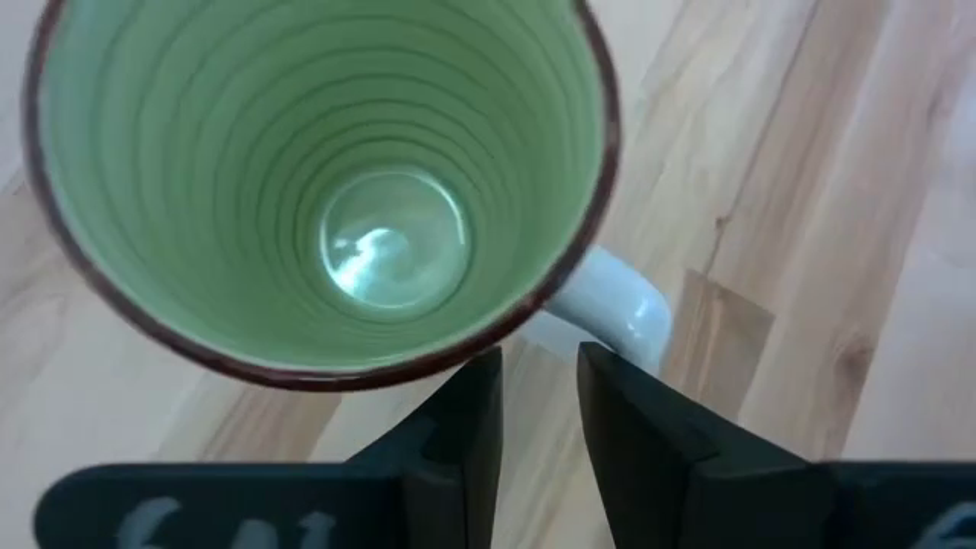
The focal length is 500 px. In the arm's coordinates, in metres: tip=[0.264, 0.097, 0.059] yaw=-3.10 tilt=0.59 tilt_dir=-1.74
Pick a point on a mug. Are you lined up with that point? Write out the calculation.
Mug: pixel (324, 166)
Where the gripper would land: (497, 376)
Gap right in the picture ≈ -0.056 m
Gap up in the picture ≈ 0.058 m
Picture right, in the arm's axes = (cos(yaw), sin(yaw)) = (cos(-3.10), sin(-3.10)) = (-0.999, -0.042)
Picture up, in the arm's axes = (-sin(yaw), cos(yaw)) = (0.042, -0.999)
Move = gap right * picture right + gap up * picture up = -0.056 * (-0.999, -0.042) + 0.058 * (0.042, -0.999) = (0.058, -0.056) m
Goal = tip + move = (0.264, 0.097) + (0.058, -0.056) = (0.322, 0.041) m
Distance to move = sqrt(0.058^2 + (-0.056)^2) = 0.081 m
Lined up (within 0.02 m)? 0.081 >= 0.02, so no
